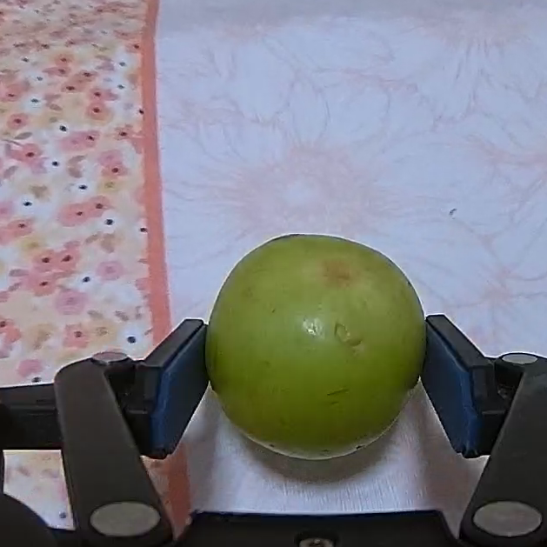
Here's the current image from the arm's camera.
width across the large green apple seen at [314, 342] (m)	0.047
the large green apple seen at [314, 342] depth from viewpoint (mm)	125
